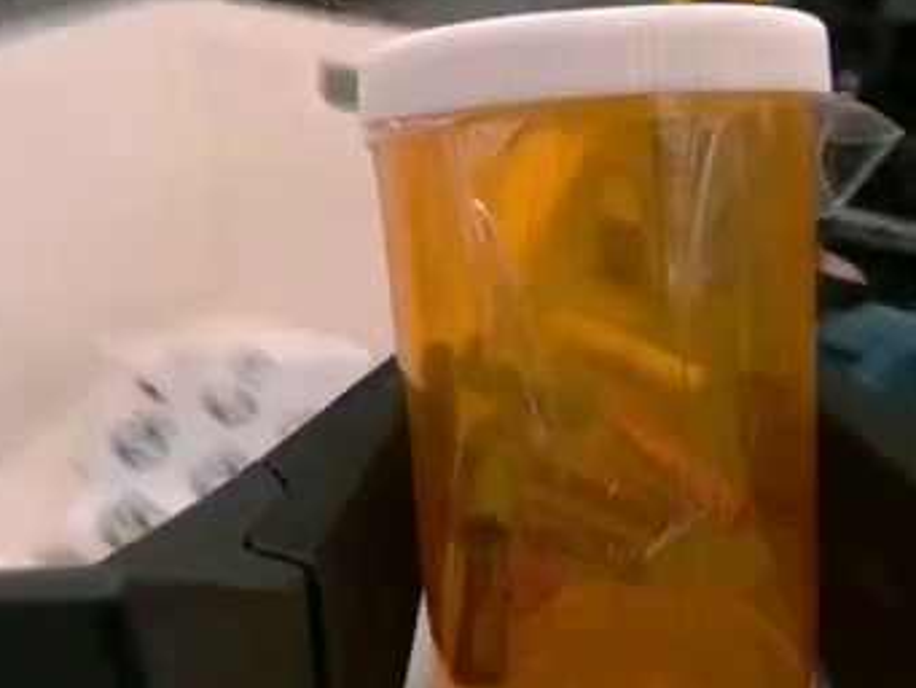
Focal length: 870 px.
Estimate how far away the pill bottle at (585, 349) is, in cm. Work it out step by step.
Actual size: about 4.0 cm
Edge pixels: (396, 349), (812, 349)
Size in pixels = 812 - 396 = 416 px
Distance = focal length * actual size / size in pixels = 870 * 4.0 / 416 = 8.4 cm
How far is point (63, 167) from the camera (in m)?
0.49
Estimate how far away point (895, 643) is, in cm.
7.2
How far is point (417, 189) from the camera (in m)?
0.08
